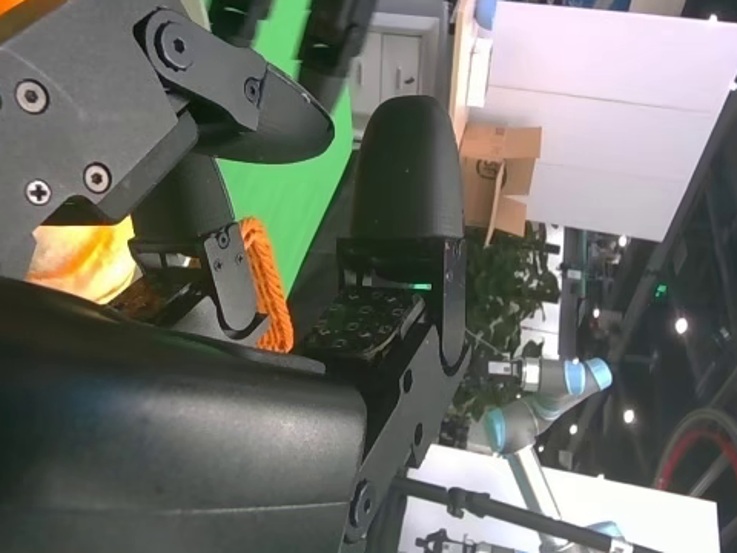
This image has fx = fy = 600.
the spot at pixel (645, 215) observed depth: 8.4 ft
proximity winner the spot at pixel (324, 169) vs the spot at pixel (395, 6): The spot at pixel (324, 169)
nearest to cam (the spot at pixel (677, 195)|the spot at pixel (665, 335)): The spot at pixel (677, 195)
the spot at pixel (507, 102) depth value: 7.8 ft
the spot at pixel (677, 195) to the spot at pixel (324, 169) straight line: 7.1 ft
